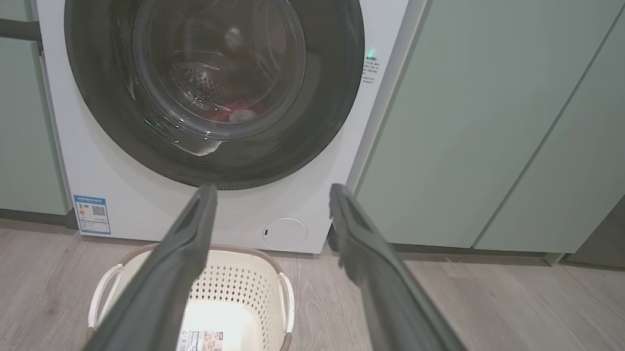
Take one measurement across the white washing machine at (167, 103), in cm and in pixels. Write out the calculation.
Actual span: about 61.4 cm
Edges: (51, 103), (373, 103)
Span in pixels = 373 - 51 = 322 px
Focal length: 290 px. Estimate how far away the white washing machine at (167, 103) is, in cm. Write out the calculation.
Depth = focal length * actual span / span in pixels = 290 * 61.4 / 322 = 55.3 cm
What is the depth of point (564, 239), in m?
0.877
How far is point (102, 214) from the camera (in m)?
0.674
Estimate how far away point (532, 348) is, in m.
0.670
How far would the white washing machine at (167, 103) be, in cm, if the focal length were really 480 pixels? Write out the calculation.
Depth = focal length * actual span / span in pixels = 480 * 61.4 / 322 = 91.5 cm
